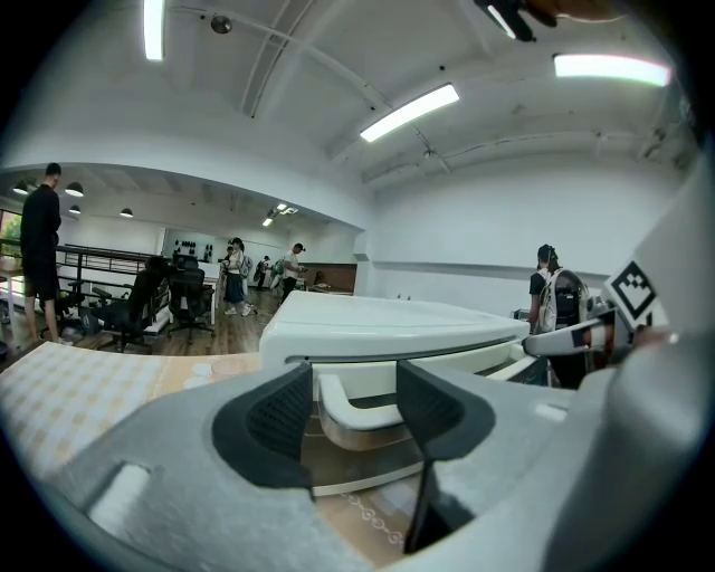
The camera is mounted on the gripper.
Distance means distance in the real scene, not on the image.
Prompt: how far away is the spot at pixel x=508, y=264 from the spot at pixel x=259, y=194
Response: About 3.68 m

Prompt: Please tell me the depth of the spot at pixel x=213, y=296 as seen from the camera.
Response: About 2.19 m

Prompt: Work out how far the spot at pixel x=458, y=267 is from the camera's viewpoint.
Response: About 2.34 m

